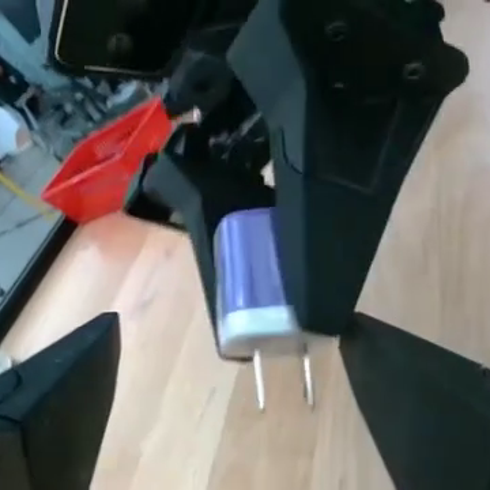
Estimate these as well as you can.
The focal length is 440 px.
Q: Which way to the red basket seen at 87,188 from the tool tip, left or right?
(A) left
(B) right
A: A
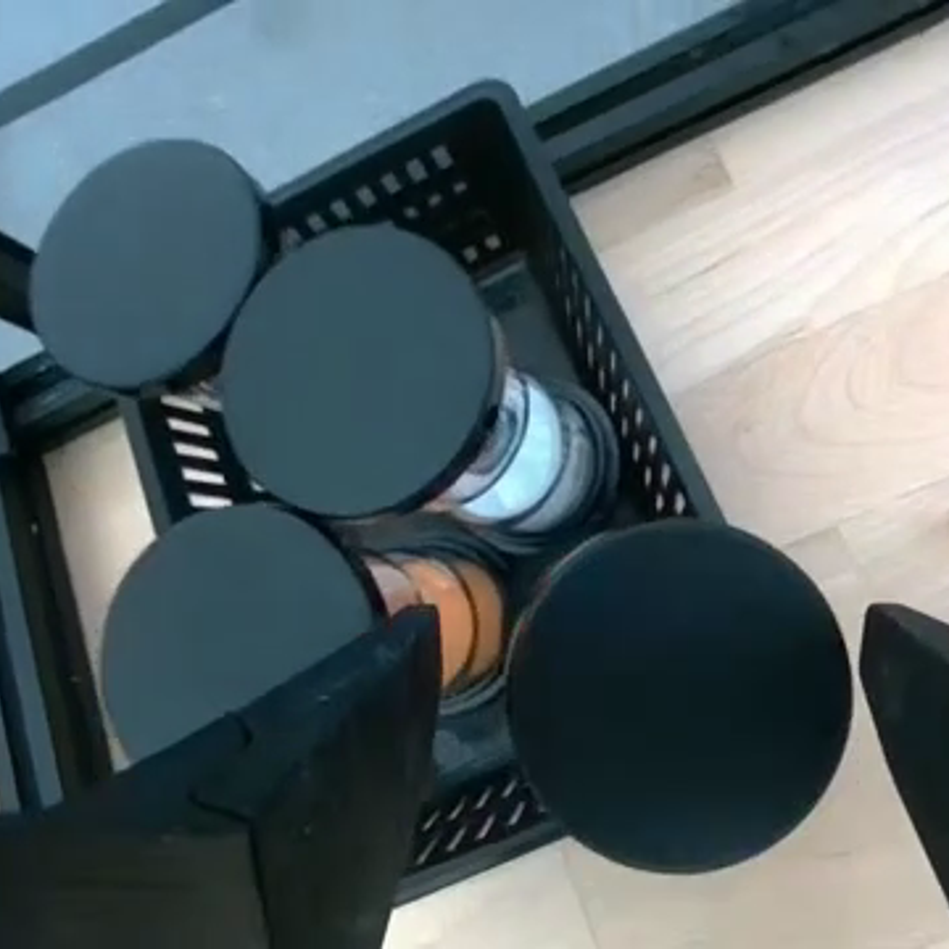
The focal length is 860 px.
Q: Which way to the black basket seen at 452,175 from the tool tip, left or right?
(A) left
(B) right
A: A
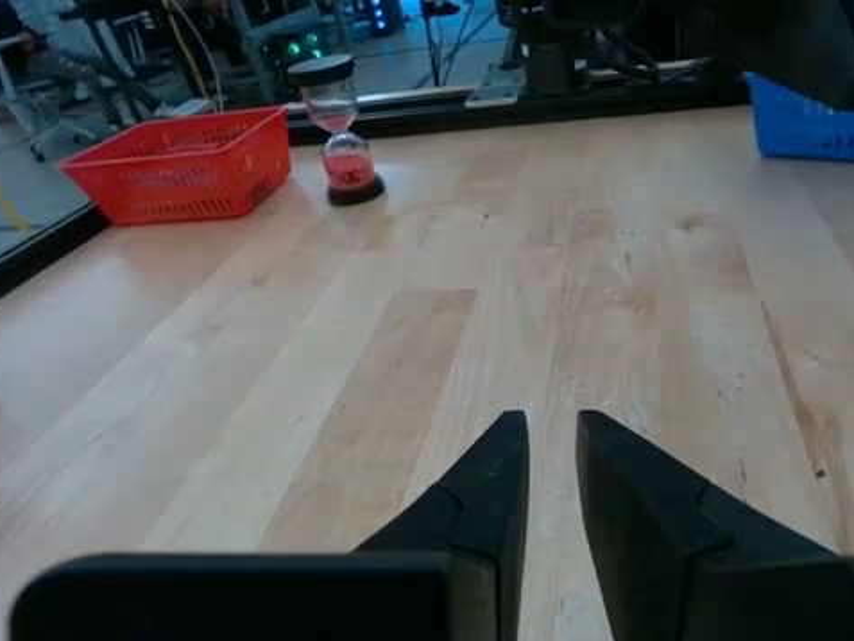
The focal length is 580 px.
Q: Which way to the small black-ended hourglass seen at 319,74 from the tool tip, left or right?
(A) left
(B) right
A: A
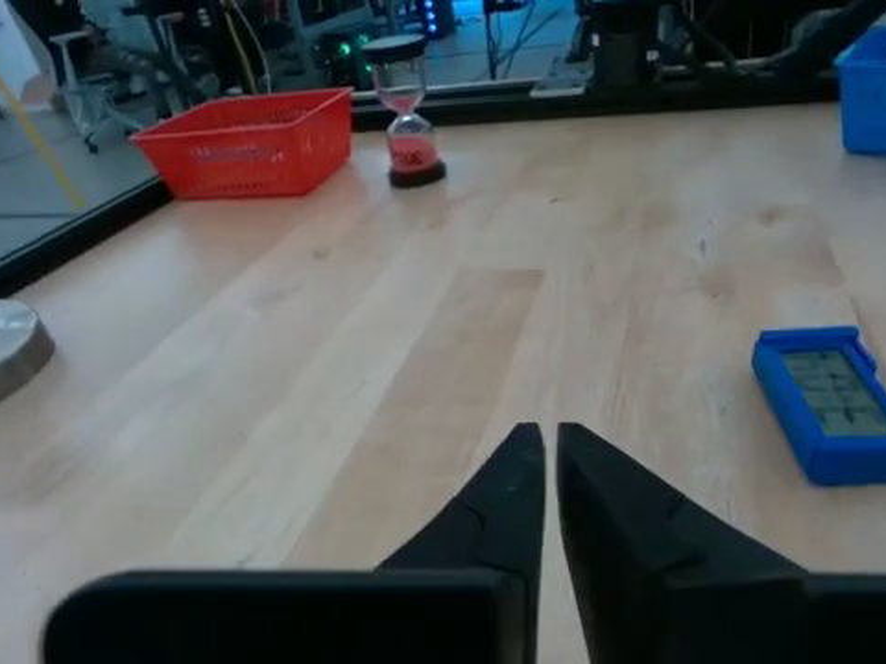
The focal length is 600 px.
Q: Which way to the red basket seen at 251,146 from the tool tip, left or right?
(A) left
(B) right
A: A
